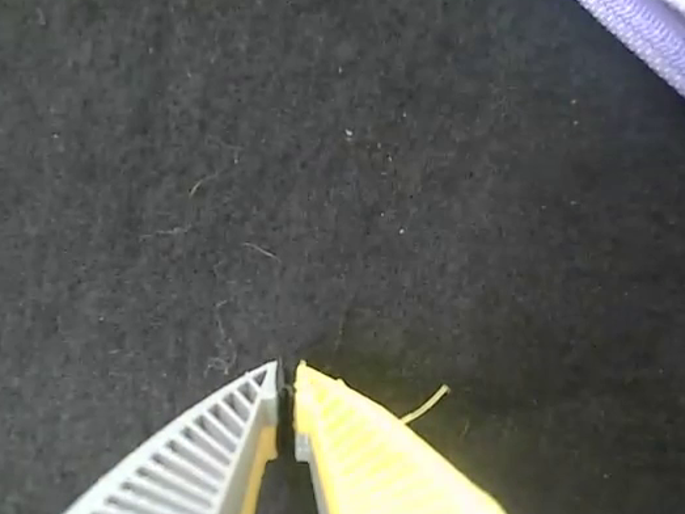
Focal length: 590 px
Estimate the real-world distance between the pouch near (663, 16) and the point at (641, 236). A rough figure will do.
5 centimetres
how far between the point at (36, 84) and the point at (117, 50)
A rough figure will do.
2 centimetres
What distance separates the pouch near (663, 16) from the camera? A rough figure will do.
14 centimetres
